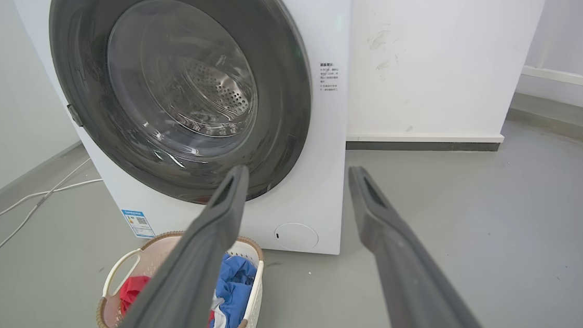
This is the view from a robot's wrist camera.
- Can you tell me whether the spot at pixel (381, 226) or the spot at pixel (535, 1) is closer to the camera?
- The spot at pixel (381, 226).
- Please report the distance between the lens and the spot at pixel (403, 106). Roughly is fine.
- ~101cm.
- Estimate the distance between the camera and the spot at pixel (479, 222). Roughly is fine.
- ~77cm.
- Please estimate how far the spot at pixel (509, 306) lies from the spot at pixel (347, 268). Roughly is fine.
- ~37cm.
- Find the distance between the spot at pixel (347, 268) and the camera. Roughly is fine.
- ~68cm.
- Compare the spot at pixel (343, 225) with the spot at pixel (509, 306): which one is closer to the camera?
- The spot at pixel (509, 306).
